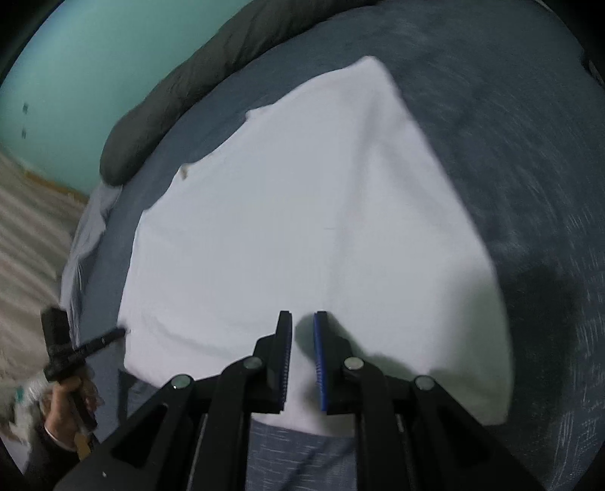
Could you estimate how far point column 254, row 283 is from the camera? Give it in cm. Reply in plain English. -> The depth is 17.5 centimeters.
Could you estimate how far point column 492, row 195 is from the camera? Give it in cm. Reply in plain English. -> The depth is 10.4 centimeters.
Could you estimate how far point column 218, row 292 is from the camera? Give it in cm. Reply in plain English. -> The depth is 19.2 centimeters.
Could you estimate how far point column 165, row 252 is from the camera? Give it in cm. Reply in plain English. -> The depth is 28.1 centimeters.
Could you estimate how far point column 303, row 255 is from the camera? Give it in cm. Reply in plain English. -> The depth is 16.0 centimeters.
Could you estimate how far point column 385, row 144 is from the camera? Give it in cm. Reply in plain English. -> The depth is 15.4 centimeters.
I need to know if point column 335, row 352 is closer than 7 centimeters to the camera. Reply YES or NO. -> NO
